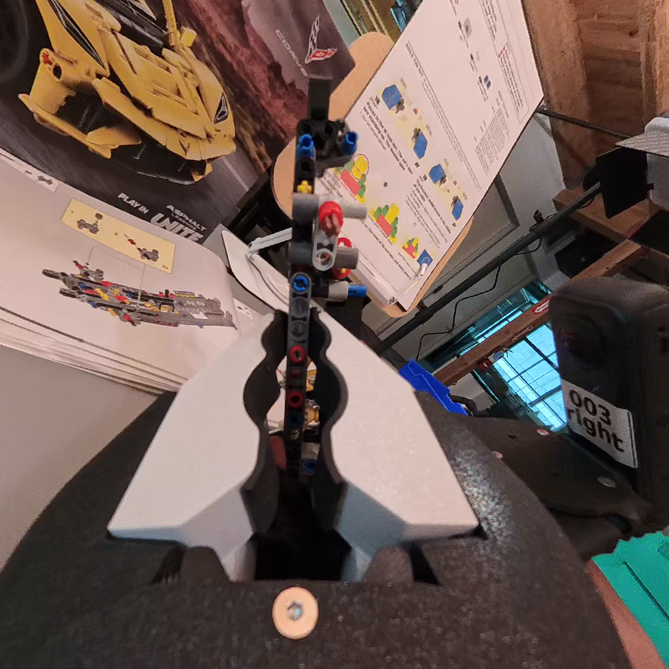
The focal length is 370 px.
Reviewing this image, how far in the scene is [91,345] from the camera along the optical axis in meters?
0.22

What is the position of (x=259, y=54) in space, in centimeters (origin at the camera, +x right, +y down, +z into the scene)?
(-6.7, -23.8, 32.6)

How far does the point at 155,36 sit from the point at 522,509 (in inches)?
14.77

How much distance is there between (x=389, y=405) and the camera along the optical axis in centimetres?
9.2

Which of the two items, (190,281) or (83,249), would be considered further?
(190,281)

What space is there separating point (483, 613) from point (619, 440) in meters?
0.16

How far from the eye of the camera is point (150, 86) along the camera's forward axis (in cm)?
29.9

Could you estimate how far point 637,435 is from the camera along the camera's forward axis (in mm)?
159

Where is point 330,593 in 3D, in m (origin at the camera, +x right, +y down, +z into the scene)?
(-0.001, 0.037, 0.049)

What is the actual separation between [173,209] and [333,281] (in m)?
0.31

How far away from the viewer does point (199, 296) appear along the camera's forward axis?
13.25 inches

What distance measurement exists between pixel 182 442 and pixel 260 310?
440mm

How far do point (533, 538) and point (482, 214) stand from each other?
5.59 m

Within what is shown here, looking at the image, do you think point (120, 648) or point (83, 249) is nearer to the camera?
point (120, 648)

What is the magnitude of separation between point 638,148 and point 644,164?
14.6 centimetres

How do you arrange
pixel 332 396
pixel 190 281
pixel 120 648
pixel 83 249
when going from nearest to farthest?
pixel 120 648 → pixel 332 396 → pixel 83 249 → pixel 190 281

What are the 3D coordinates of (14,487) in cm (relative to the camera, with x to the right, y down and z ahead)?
(-13.4, 6.4, 13.6)

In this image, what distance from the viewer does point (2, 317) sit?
181 mm

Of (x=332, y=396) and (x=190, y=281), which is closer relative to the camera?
(x=332, y=396)

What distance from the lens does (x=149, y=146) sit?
1.073 ft

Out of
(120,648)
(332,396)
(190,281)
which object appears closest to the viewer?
(120,648)

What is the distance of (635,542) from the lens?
1045 mm

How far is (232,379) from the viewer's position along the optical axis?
9.7 cm
